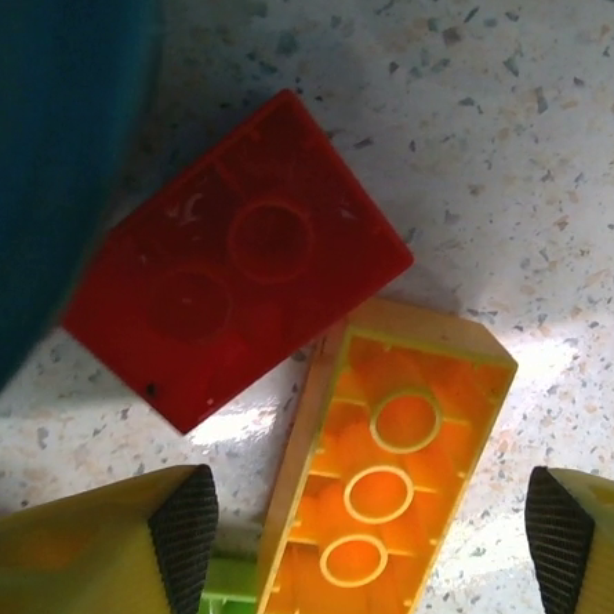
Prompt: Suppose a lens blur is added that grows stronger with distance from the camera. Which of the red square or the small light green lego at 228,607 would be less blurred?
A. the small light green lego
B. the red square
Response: B. the red square

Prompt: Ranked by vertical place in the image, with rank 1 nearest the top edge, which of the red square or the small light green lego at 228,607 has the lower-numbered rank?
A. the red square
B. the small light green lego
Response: A. the red square

